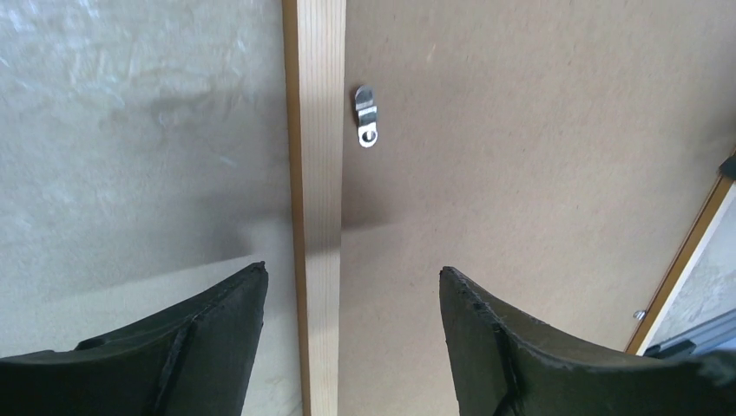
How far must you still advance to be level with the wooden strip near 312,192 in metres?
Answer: 0.022
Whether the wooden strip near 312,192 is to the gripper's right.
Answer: No.
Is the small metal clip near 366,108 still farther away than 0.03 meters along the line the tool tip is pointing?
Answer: Yes.
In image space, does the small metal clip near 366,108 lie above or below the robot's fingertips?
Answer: Above.
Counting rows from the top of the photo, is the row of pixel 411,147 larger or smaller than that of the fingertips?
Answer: Smaller.
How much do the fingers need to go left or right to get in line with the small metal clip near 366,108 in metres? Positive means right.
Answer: +0.005
